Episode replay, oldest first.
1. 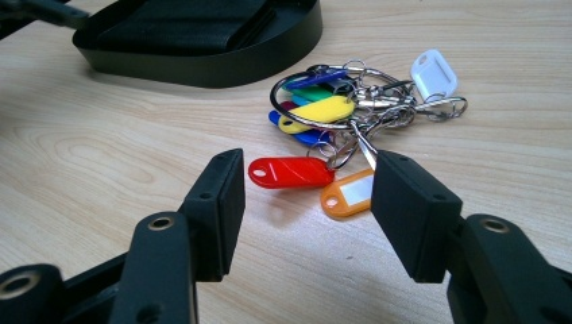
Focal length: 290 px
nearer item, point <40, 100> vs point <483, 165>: point <483, 165>
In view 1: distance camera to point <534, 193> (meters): 0.134
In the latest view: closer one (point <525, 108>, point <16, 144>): point <525, 108>
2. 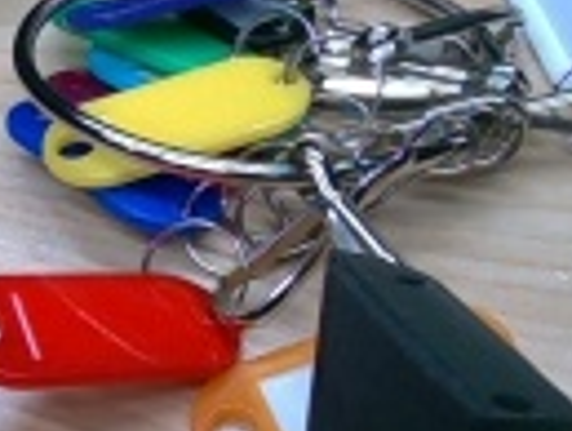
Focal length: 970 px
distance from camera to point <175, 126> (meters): 0.167
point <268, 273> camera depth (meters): 0.159
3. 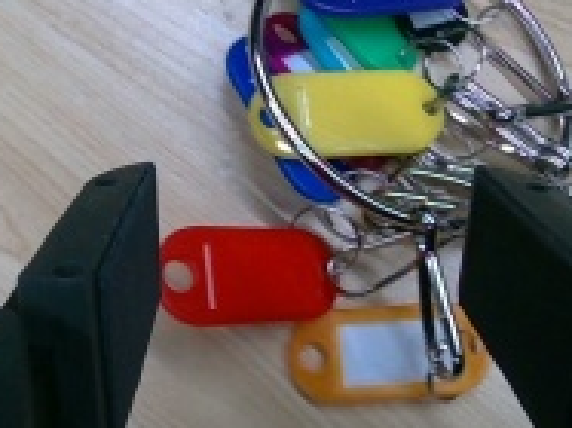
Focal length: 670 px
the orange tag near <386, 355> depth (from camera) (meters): 0.159
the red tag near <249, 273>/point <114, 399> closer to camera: point <114, 399>
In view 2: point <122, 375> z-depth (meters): 0.136
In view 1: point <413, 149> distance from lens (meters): 0.165
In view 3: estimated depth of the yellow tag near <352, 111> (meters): 0.159
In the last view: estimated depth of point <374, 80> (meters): 0.162
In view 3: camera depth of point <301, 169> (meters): 0.158
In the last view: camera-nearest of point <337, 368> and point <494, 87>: point <337, 368>
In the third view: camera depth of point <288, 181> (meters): 0.160
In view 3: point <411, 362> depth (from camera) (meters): 0.160
